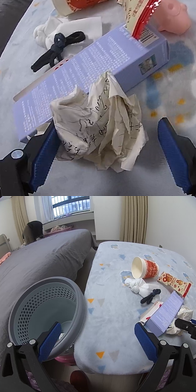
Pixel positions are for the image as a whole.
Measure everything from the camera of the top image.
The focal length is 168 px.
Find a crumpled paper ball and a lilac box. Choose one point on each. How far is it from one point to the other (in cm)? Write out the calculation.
Crumpled paper ball: at (101, 128), depth ≈ 10.8 cm
Lilac box: at (88, 71), depth ≈ 13.3 cm
Offset in the image plane ≈ 4.1 cm
Depth offset = 13.3 − 10.8 = 2.5 cm
Distance = √(offset in the image plane² + depth offset²) = √(4.1² + 2.5²) = 4.8 cm
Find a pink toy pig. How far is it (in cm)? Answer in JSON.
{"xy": [173, 16], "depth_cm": 14.1}
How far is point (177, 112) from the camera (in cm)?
12.5
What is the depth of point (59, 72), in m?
0.144
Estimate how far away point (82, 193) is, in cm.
11.9
